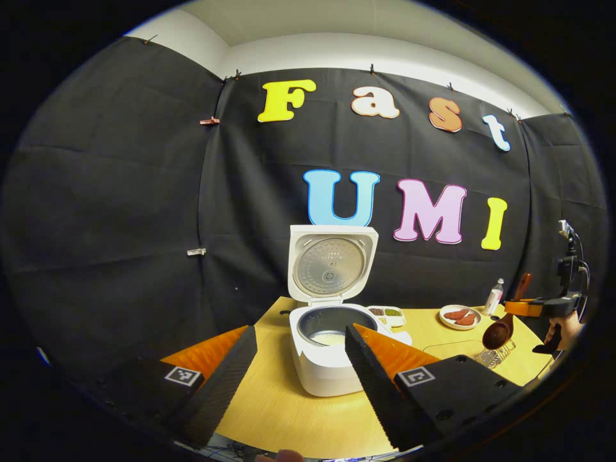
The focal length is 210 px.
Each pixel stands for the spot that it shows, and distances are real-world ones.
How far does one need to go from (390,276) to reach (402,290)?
106 millimetres

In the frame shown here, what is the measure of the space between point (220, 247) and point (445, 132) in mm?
1300

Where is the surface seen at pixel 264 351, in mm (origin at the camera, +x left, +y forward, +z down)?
(123, 486, 393)

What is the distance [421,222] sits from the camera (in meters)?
0.805

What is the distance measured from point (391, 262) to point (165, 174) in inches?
41.80

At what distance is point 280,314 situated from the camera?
2.408ft

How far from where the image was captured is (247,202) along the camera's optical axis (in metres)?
0.907

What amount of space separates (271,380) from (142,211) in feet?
2.500

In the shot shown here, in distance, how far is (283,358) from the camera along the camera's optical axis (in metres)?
0.461

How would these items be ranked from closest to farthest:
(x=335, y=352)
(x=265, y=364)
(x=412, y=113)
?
(x=335, y=352), (x=265, y=364), (x=412, y=113)

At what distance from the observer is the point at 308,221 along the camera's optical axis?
0.896 meters

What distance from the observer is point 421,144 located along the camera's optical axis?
2.550 feet

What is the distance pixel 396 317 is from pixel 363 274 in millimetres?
337

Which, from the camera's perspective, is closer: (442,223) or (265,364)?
(265,364)

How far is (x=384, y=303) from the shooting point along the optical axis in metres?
0.863

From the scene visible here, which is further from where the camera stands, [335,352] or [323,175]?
[323,175]

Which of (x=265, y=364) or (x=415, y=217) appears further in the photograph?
(x=415, y=217)

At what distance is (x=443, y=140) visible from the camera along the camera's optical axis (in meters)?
0.740

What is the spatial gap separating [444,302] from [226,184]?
1230 millimetres

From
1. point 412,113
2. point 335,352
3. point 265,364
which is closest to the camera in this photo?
point 335,352

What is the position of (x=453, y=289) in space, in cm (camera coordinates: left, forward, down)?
(-68.5, 74.8, 30.0)

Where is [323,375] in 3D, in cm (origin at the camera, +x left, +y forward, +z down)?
(-3.0, 27.6, 28.6)

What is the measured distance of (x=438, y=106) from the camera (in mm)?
702
